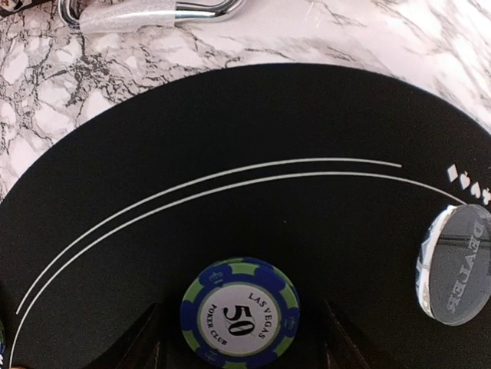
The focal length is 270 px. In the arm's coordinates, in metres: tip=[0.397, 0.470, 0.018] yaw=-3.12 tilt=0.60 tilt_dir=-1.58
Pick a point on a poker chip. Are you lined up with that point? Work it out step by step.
Poker chip: at (241, 307)
Going straight down, the gripper lands at: (242, 317)
Error right in the picture ≈ -0.001 m
Error up in the picture ≈ 0.009 m
Picture right, in the arm's axes = (cos(yaw), sin(yaw)) = (cos(-3.12), sin(-3.12)) = (-1.000, -0.022)
Picture up, in the arm's axes = (-sin(yaw), cos(yaw)) = (0.022, -1.000)
Move = error right × picture right + error up × picture up = -0.001 × (-1.000, -0.022) + 0.009 × (0.022, -1.000) = (0.001, -0.009) m
Goal = tip + move = (0.397, 0.470) + (0.001, -0.009) = (0.398, 0.461) m
Length of the move = √(0.001² + (-0.009)²) = 0.009 m
Lined up (within 0.02 m)? 0.009 < 0.02, so yes
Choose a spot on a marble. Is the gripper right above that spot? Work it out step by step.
Marble: at (62, 76)
Going straight down, the gripper lands at: (242, 317)
Error right in the picture ≈ -0.093 m
Error up in the picture ≈ 0.110 m
Picture right, in the arm's axes = (cos(yaw), sin(yaw)) = (cos(-3.12), sin(-3.12)) = (-1.000, -0.022)
Picture up, in the arm's axes = (-sin(yaw), cos(yaw)) = (0.022, -1.000)
Move = error right × picture right + error up × picture up = -0.093 × (-1.000, -0.022) + 0.110 × (0.022, -1.000) = (0.095, -0.108) m
Goal = tip + move = (0.397, 0.470) + (0.095, -0.108) = (0.492, 0.362) m
Length of the move = √(0.095² + (-0.108)²) = 0.144 m
Lined up (within 0.02 m)? 0.144 ≥ 0.02, so no
